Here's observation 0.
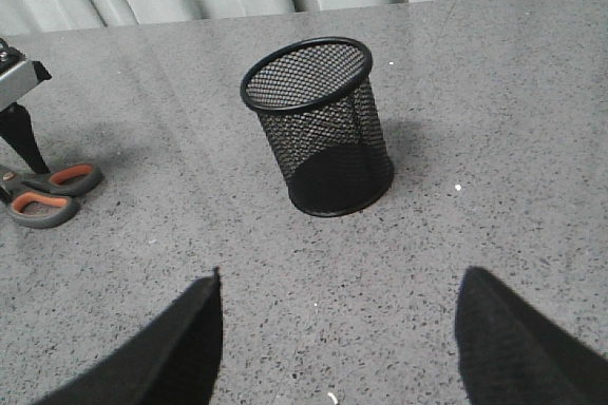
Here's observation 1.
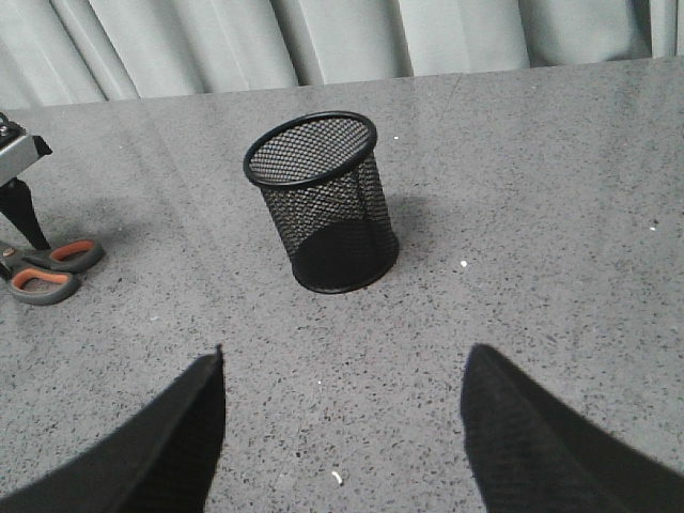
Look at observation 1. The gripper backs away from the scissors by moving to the right.
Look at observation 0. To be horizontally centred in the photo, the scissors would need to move right.
